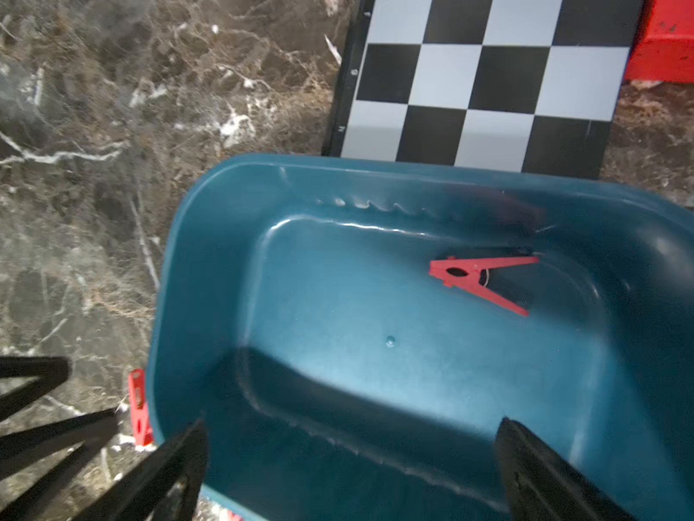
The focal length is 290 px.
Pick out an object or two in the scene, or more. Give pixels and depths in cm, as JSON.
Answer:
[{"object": "bin", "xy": [206, 217], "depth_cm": 17.6}]

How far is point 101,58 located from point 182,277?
27.2 cm

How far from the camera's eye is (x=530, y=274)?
0.16 metres

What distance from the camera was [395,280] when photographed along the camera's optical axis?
18.6cm

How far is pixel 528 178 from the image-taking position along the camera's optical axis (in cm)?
11.1

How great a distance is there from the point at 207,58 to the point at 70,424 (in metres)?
0.26

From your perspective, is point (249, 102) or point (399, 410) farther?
point (249, 102)

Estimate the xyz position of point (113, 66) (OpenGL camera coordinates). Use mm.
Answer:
(-225, 174, -287)

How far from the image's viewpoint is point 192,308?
0.18 m

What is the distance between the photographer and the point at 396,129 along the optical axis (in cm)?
16.7

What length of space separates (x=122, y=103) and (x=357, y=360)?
1.010 ft

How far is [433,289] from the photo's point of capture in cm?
17.9

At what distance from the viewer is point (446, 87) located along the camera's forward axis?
0.16m

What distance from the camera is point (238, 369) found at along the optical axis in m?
0.21

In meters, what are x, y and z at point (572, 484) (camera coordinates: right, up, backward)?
(0.053, -0.049, -0.067)

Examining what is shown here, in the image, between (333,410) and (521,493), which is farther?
(333,410)

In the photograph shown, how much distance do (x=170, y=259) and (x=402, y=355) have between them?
0.478 ft

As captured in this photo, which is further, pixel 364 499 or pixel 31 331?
pixel 31 331
